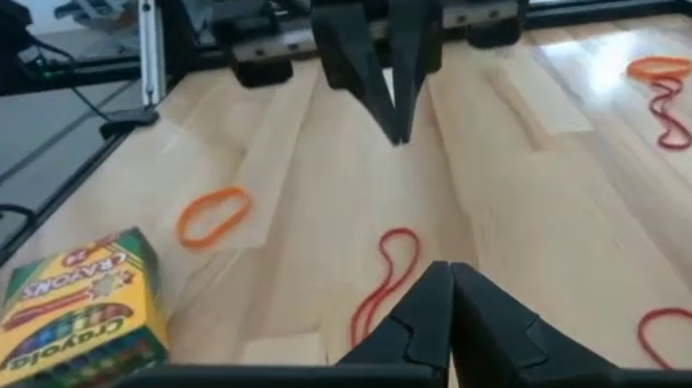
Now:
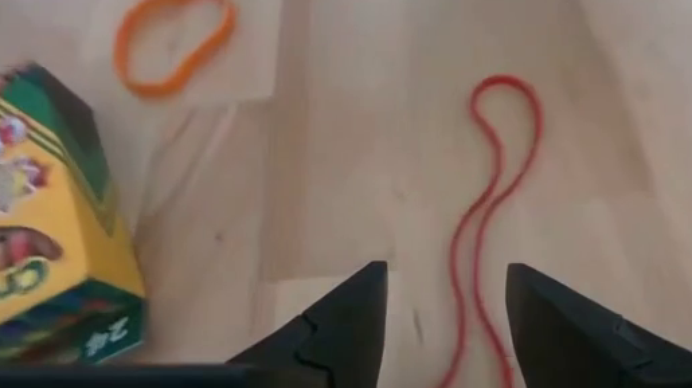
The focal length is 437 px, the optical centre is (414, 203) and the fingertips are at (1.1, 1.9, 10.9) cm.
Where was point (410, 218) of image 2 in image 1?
[333, 303]
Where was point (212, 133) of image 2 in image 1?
[226, 265]
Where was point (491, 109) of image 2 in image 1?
[391, 245]
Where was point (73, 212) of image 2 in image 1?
[142, 294]
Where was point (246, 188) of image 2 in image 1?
[240, 293]
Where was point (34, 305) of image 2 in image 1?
[113, 338]
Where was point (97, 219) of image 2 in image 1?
[153, 301]
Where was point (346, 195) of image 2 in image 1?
[298, 293]
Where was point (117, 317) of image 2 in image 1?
[150, 360]
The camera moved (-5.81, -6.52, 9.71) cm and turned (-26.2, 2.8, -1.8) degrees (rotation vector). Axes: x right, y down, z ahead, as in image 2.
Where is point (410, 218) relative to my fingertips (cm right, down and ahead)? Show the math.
Match in image 1: (333, 303)
Lens distortion: small
Corrected for the turn = (333, 303) rotated by (26.2, -2.8, 1.8) degrees = (310, 97)
Disparity in y = 97 - 218 = -121 px
Pixels from centre = 97 - 203 = -106 px
Depth = (focal length × move down - pixels from centre × move ahead) / disparity = (437 × (-6.52) - (-106) × 9.71) / (-121) = (-2849.24 - (-1029.26)) / (-121) = -1819.98 / (-121) = 15.0 cm
Right of the camera = (x - centre x) × depth / focal length = (410 - 414) × 15.0 / 437 = -0.1 cm
Down from the camera = (y - centre y) × depth / focal length = (218 - 203) × 15.0 / 437 = 0.5 cm
From the fingertips = (right, down, depth) - fingertips = (-0.1, 0.5, 15.0) - (1.1, 1.9, 10.9) = (-1.2, -1.4, 4.1) cm
If I closed now, would that point be between the fingertips? no
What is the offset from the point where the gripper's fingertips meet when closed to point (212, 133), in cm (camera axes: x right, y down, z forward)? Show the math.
Match in image 1: (226, 265)
Lens distortion: small
Corrected for the turn = (226, 265) rotated by (26.2, -2.8, 1.8) degrees = (192, 52)
Disparity in y = 52 - 133 = -81 px
Pixels from centre = 52 - 203 = -151 px
Depth = (focal length × move down - pixels from centre × move ahead) / disparity = (437 × (-6.52) - (-151) × 9.71) / (-81) = (-2849.24 - (-1466.21)) / (-81) = -1383.03 / (-81) = 17.1 cm
Right of the camera = (x - centre x) × depth / focal length = (212 - 414) × 17.1 / 437 = -7.9 cm
Down from the camera = (y - centre y) × depth / focal length = (133 - 203) × 17.1 / 437 = -2.7 cm
From the fingertips = (right, down, depth) - fingertips = (-7.9, -2.7, 17.1) - (1.1, 1.9, 10.9) = (-9.0, -4.6, 6.2) cm
If I closed now, would that point be between the fingertips? no
